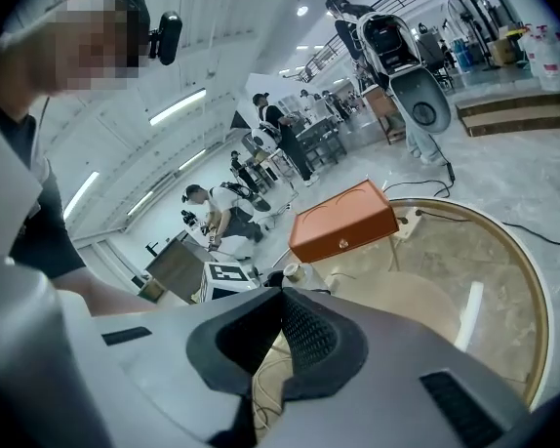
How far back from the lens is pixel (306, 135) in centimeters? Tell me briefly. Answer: Looks like 235.7 centimeters.
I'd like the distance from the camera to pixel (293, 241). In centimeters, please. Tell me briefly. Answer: Somewhere near 36.8 centimeters.
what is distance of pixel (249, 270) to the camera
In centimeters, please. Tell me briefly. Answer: Estimated at 23.5 centimeters.
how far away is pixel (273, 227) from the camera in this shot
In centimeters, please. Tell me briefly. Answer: Around 198.3 centimeters.
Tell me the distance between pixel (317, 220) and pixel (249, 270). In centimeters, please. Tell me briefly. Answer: Around 21.7 centimeters, point to point.
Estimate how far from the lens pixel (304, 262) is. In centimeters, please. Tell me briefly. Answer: The depth is 36.6 centimeters.
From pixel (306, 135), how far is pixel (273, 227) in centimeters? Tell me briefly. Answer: 177.1 centimeters
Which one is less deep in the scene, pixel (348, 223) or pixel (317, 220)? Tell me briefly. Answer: Going with pixel (348, 223).
